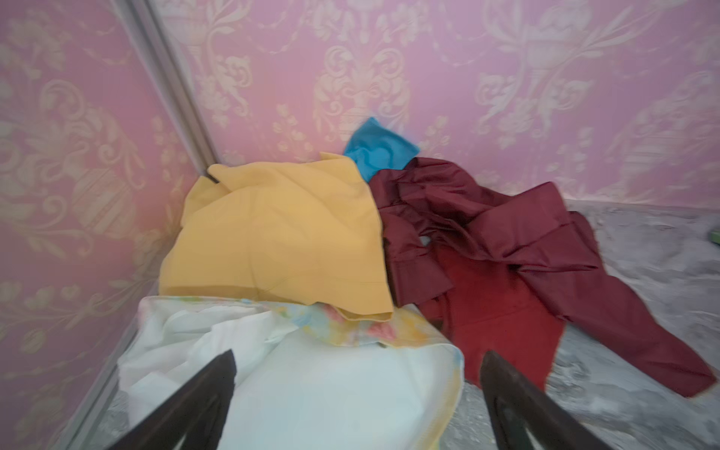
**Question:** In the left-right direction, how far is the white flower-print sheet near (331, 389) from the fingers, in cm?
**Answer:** left: 2.6

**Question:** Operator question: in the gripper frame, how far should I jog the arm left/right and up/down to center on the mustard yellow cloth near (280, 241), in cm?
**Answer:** left: 9.6, down: 8.1

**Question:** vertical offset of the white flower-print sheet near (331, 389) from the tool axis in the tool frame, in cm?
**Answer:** down: 18.9

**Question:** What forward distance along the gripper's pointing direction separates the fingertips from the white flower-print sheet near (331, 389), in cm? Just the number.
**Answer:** 10.8

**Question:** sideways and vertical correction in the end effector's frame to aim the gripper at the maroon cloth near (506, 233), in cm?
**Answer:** right: 19.6, down: 7.2

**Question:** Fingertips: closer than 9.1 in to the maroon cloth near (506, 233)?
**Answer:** No.

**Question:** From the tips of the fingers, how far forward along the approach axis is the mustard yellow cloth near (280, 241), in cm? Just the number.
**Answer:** 22.2

